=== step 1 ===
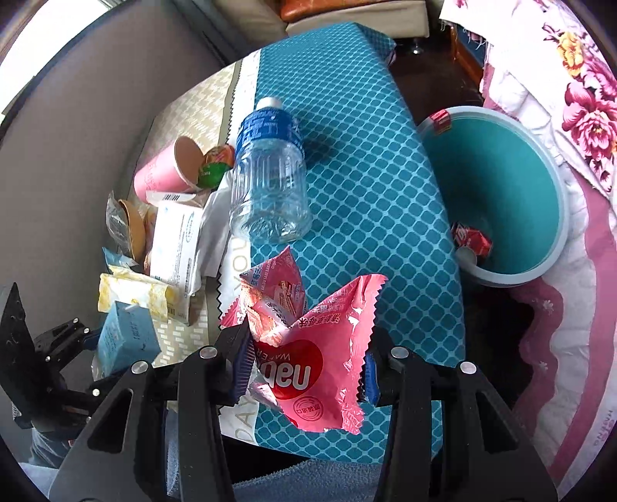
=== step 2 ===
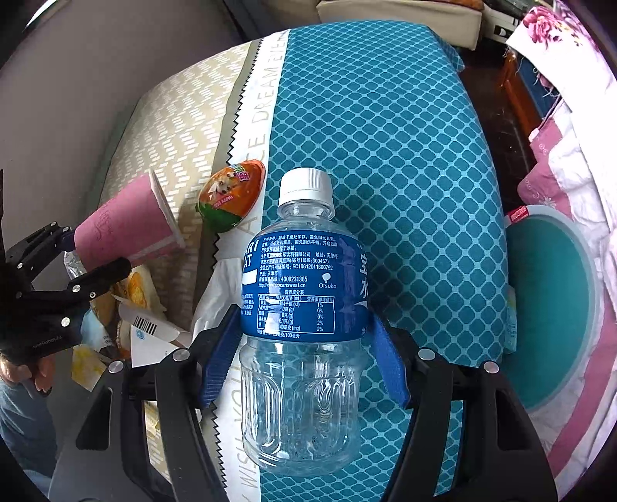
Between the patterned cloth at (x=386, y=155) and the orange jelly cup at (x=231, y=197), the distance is 11.6 cm.
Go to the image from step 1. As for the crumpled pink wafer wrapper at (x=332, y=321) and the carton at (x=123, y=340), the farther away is the carton.
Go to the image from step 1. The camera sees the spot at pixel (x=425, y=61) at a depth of 78.3 cm.
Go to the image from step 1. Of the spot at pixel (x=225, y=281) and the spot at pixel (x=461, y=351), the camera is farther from the spot at pixel (x=225, y=281).
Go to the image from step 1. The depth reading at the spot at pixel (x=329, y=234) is 20.1 cm.
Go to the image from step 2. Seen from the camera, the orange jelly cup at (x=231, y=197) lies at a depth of 16.6 cm.
